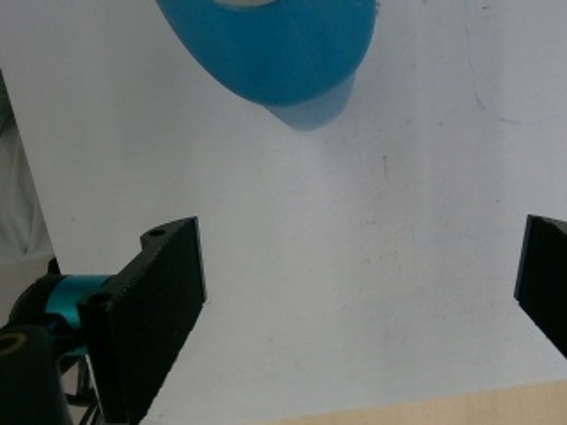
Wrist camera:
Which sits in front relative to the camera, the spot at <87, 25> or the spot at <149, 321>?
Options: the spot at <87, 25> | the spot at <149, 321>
the spot at <149, 321>
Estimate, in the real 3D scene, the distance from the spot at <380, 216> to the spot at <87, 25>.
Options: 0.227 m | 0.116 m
0.227 m
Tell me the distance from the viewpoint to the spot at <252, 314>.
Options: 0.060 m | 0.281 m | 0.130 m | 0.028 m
0.281 m
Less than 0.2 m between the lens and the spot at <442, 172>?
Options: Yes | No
No
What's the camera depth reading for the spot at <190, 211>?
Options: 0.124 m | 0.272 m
0.272 m
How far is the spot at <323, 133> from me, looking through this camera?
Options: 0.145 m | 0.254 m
0.254 m
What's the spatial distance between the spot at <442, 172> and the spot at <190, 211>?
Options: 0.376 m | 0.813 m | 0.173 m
0.173 m
